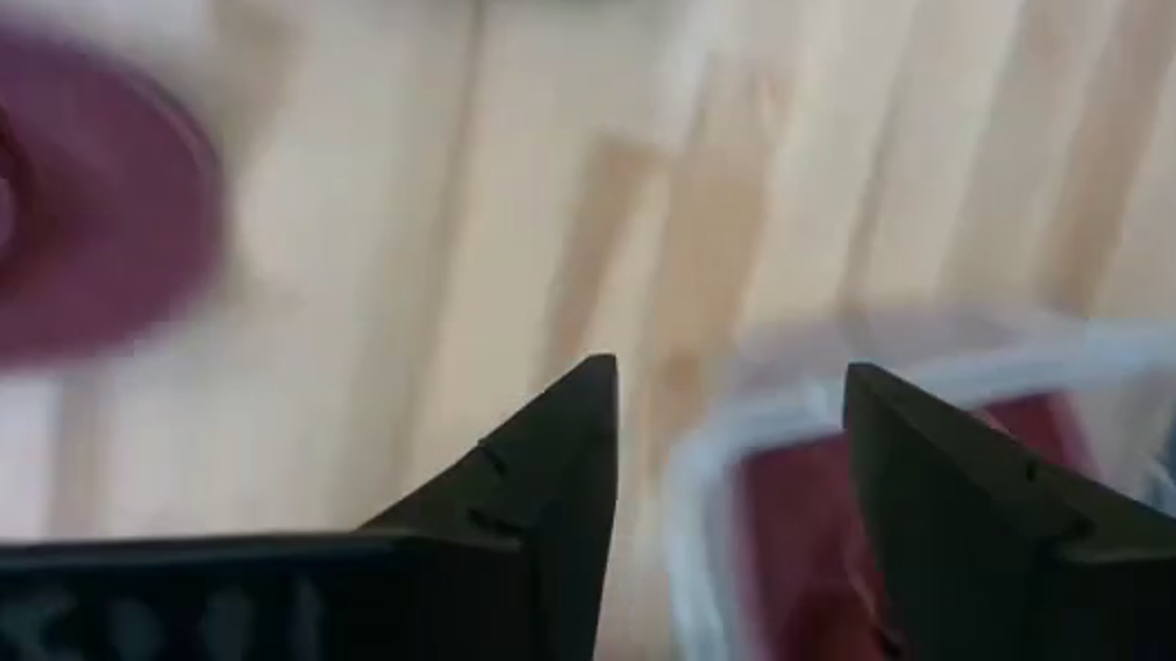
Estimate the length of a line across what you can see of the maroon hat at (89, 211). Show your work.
Actual span ≈ 12.4 cm
Opposite edges: (89, 52), (89, 353)
Apparent span = 353 - 52 = 301 px
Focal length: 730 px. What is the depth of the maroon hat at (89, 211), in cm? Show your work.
Depth = focal length · actual span / apparent span = 730 · 12.4 / 301 = 30.1 cm
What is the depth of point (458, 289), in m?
0.343
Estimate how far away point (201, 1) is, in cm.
31.6
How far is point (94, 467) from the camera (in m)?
0.351
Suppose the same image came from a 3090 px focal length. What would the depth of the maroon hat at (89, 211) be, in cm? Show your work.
Depth = focal length · actual span / apparent span = 3090 · 12.4 / 301 = 127.3 cm
